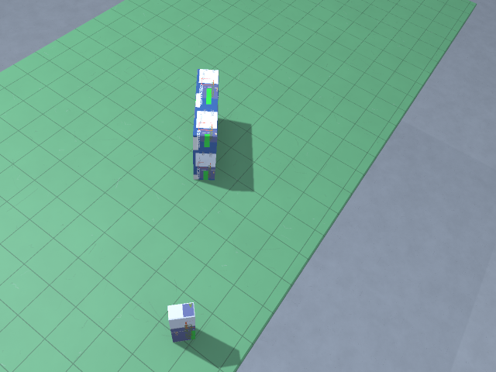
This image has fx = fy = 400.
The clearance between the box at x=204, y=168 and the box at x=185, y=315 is 0.198 m.
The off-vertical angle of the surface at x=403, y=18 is 90 deg.
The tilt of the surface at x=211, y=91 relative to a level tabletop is 0 deg.
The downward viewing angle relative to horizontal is 56 deg.
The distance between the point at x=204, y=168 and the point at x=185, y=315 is 0.220 m.
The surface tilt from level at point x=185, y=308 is 0 deg.
